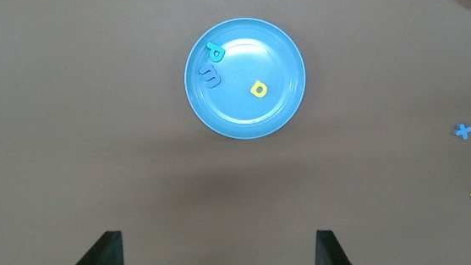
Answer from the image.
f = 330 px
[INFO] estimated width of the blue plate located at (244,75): 7.7 in.
